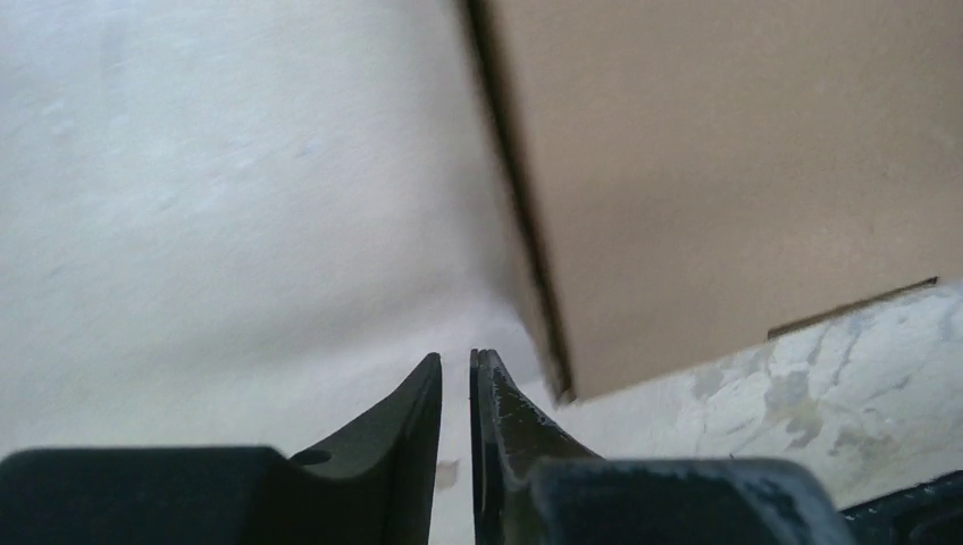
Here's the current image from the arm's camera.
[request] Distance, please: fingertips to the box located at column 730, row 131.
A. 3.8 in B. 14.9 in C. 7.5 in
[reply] A
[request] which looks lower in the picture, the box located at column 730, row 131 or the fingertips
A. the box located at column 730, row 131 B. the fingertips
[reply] B
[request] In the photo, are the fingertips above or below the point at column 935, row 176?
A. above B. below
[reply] B
